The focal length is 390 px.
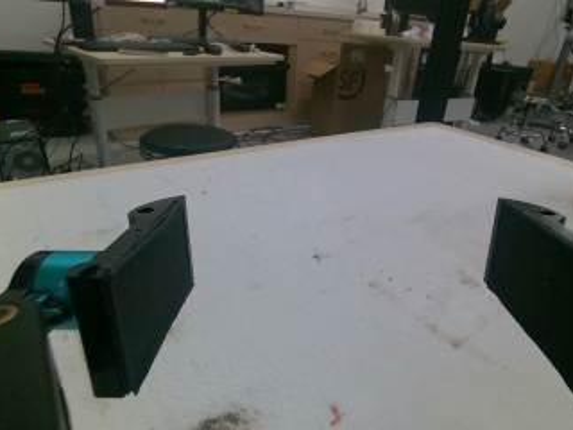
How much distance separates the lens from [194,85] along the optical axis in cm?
222.7

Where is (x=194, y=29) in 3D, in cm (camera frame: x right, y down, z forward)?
(-53.6, -108.4, 229.0)

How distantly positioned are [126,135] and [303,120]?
1.43 m

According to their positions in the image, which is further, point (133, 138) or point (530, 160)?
point (133, 138)

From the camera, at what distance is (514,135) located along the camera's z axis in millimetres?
3014

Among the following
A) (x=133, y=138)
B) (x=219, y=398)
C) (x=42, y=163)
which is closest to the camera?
(x=219, y=398)

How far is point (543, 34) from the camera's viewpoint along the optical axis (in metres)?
3.57

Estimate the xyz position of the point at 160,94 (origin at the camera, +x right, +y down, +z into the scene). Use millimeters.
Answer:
(-615, -592, 1930)

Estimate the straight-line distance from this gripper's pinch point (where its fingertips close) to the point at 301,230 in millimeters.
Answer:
234

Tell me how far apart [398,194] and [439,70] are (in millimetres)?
1225

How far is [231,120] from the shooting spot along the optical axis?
110.90 inches

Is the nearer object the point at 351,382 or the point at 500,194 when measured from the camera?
the point at 351,382

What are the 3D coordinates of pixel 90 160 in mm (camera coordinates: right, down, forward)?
(-1032, -288, 2094)

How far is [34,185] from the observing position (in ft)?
1.31

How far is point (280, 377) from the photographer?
205 mm

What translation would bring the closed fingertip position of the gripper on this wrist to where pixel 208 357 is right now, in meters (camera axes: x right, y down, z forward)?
(-0.058, 0.071, 0.103)

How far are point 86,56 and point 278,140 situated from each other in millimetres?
1526

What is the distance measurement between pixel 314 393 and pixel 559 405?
12.9cm

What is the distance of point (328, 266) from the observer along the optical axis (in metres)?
0.30

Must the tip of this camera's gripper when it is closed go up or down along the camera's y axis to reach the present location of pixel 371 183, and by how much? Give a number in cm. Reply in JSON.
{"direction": "up", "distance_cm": 4.4}

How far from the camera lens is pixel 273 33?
2677 mm

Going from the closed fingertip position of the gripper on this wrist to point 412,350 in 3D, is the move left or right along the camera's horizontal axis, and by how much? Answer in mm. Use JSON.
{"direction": "right", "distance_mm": 60}

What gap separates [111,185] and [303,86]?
2730mm

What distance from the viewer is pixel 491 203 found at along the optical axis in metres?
0.42

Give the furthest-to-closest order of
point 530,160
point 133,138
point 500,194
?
1. point 133,138
2. point 530,160
3. point 500,194

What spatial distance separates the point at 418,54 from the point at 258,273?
8.112ft

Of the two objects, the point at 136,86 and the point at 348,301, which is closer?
the point at 348,301
